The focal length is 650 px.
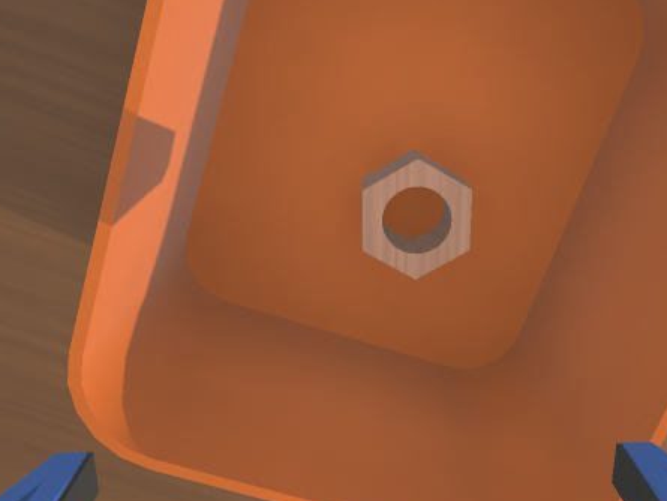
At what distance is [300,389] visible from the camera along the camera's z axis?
0.145 metres

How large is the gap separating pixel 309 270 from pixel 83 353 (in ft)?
0.249

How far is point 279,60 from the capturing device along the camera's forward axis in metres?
0.156

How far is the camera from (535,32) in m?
0.152

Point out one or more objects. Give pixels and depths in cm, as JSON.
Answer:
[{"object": "nut", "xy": [426, 245], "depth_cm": 16.0}, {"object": "bin", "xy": [514, 72], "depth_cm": 15.5}]

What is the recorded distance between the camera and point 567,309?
15.2 centimetres

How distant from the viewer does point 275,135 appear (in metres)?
0.161

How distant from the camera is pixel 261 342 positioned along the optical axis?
0.524 ft

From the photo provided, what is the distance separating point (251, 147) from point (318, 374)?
0.058 metres

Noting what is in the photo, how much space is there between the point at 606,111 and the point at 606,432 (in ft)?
0.260

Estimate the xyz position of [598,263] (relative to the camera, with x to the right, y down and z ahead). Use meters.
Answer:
(0.059, 0.003, 0.143)

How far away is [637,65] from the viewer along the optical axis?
15.2 centimetres

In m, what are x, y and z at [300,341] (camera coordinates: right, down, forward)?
(-0.008, 0.023, 0.167)

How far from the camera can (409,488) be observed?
0.124 meters
